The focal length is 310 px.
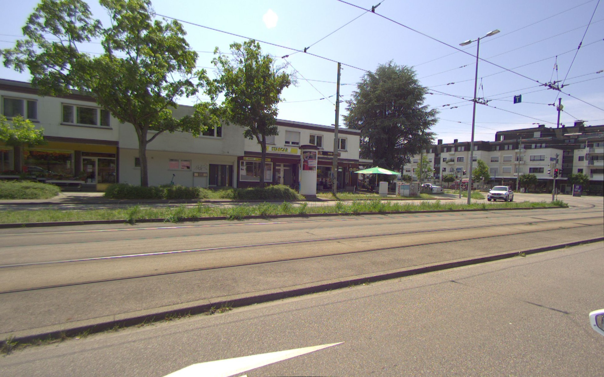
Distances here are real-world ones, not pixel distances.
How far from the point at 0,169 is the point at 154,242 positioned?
77.2ft

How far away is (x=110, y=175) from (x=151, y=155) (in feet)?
11.7

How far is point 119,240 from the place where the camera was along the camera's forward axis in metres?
6.83

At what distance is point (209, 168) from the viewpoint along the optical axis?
29.8 metres

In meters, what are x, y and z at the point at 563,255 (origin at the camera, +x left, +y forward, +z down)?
(-6.14, 7.34, 1.48)

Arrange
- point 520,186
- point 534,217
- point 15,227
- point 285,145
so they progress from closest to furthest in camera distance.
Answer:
point 15,227, point 534,217, point 285,145, point 520,186

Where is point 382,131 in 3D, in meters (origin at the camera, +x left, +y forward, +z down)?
(-11.12, 44.14, -8.19)

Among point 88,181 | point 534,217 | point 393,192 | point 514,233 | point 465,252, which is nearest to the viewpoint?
point 465,252

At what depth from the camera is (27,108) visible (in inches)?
842

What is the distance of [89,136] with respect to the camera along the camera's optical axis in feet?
75.1

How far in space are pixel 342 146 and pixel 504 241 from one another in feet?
99.0

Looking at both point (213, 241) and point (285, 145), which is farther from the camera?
point (285, 145)

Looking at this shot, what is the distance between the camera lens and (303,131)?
32.2 meters

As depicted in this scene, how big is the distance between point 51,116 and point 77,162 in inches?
153

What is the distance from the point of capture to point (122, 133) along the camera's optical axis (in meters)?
23.9

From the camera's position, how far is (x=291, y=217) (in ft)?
37.3

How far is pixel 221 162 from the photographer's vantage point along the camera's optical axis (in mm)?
30406

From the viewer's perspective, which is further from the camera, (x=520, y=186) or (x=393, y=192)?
(x=520, y=186)

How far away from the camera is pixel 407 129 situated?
47051 mm

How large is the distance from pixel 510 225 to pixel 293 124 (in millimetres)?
23234

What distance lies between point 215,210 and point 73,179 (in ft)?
50.6

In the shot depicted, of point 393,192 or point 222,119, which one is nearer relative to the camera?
point 222,119

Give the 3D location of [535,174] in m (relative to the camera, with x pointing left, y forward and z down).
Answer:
(-53.41, 71.60, -3.55)
